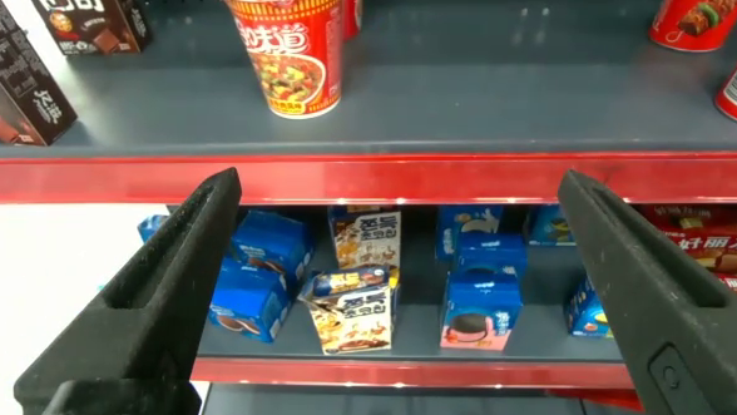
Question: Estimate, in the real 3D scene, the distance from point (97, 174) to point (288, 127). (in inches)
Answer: Roughly 6.6 in in a straight line.

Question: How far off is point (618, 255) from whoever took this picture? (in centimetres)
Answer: It's roughly 9.4 cm from the lens.

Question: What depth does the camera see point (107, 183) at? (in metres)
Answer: Somewhere near 0.346 m.

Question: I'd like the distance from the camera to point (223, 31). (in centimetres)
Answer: Approximately 47.7 cm.

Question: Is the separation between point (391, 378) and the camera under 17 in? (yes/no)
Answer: No.

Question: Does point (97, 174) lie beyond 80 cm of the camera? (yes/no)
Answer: No.

